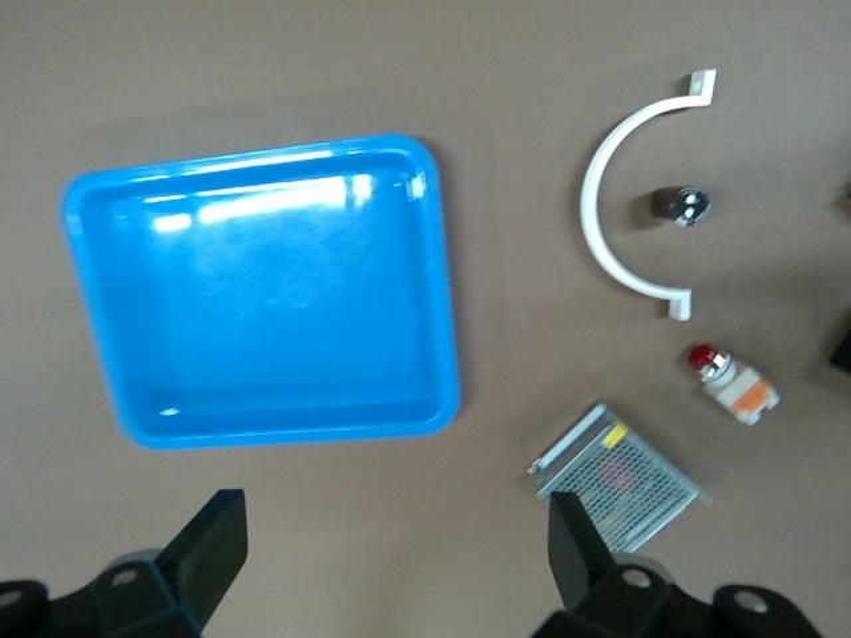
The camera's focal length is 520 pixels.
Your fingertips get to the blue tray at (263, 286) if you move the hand 14.5 centimetres left, 7.0 centimetres up and 32.3 centimetres forward.
